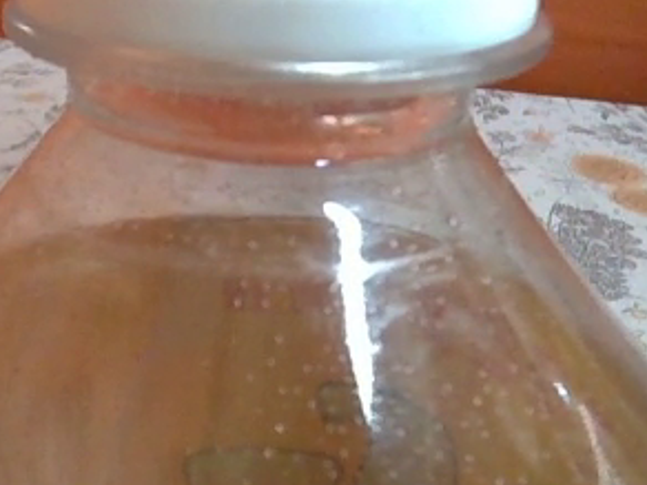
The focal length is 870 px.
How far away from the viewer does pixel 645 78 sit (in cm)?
63.2

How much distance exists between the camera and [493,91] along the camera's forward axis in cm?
59.5

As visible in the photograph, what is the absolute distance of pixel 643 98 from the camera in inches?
25.18

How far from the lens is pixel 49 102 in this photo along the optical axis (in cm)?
51.3

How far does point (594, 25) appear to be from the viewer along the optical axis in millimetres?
618

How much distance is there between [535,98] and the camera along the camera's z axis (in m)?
0.592

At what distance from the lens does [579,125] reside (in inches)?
21.53

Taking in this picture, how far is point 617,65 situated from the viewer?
2.064 ft

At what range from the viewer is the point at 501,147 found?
505 millimetres
